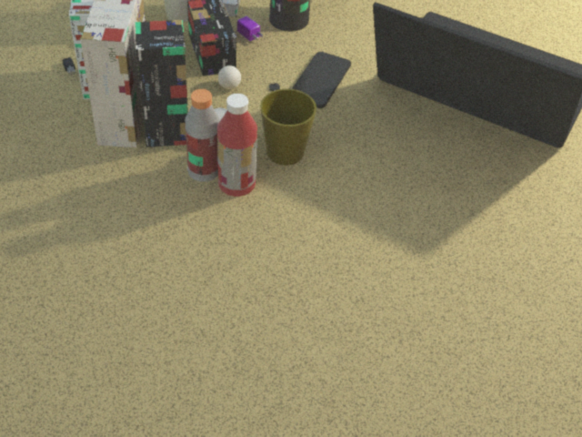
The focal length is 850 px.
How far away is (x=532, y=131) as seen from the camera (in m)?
1.419

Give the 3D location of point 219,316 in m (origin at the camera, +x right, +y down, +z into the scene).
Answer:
(-0.098, 0.134, 1.167)

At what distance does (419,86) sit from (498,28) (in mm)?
280

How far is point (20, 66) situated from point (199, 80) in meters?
0.318

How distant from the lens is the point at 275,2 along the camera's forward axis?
156.4 centimetres

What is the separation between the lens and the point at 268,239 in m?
1.262

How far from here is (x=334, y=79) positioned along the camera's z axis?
1500mm

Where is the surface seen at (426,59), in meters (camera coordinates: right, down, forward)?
(0.220, -0.257, 1.383)

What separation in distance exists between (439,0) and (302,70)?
1.182 feet

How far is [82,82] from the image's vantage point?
1417 millimetres

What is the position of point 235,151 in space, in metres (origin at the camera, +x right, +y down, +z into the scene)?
(-0.080, -0.098, 1.243)

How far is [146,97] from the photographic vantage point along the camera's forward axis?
1299 mm

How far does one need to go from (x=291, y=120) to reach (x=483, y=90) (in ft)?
1.029

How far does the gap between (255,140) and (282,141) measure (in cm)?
7.7

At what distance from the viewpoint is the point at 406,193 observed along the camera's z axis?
4.392 feet

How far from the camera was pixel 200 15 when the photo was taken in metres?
1.492

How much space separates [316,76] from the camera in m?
1.505

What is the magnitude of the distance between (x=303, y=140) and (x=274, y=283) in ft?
0.815
